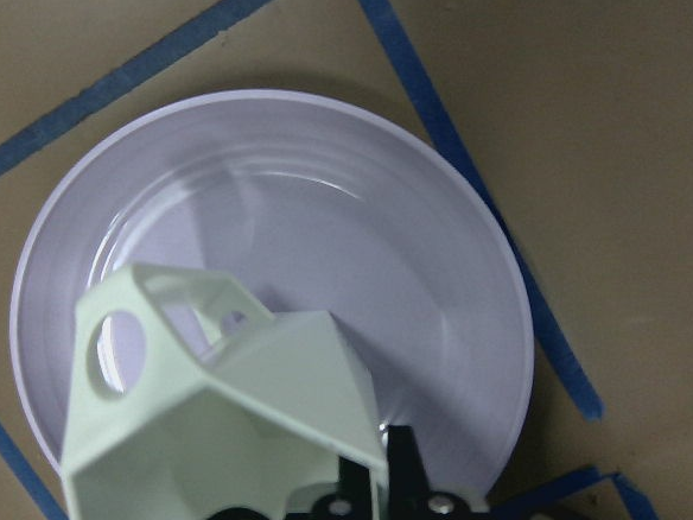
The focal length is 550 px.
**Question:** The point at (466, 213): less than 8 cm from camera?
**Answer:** No

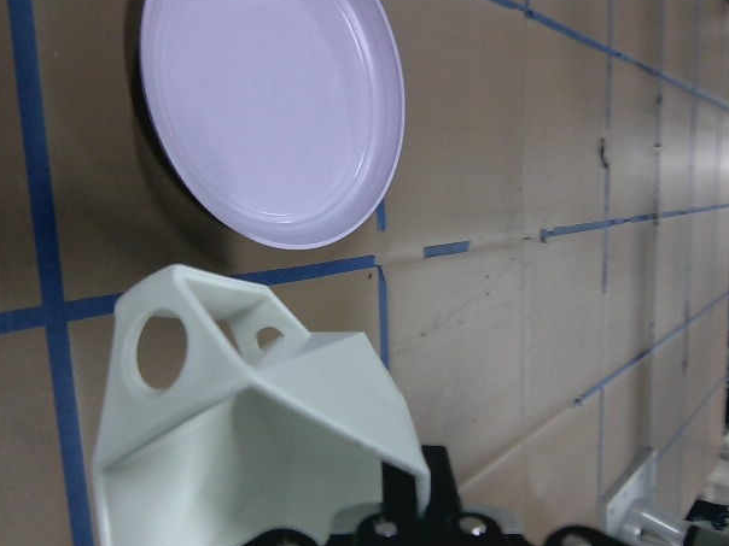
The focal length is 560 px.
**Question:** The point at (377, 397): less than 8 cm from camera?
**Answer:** No

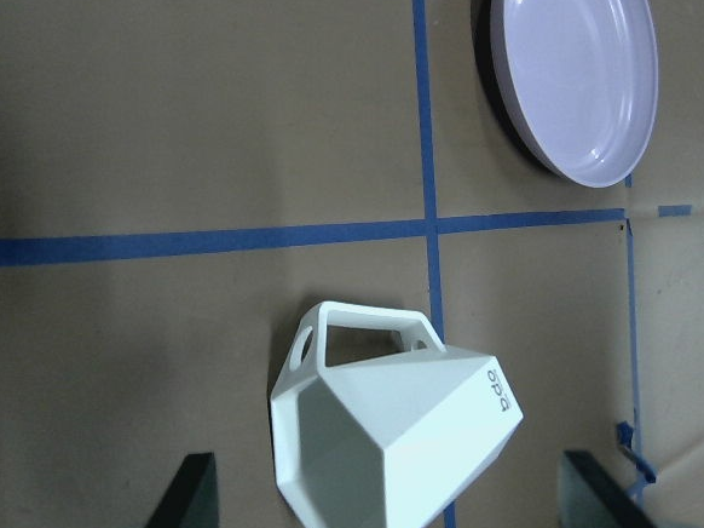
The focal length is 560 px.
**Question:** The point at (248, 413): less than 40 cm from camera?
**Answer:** Yes

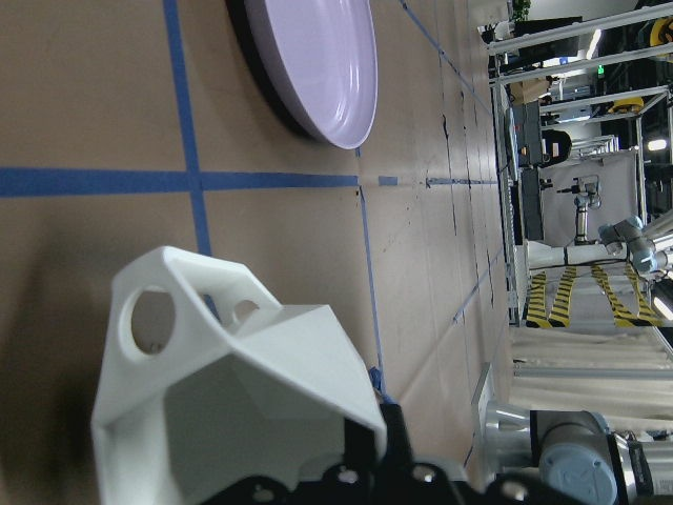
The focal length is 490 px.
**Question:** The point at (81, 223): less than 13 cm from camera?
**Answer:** No

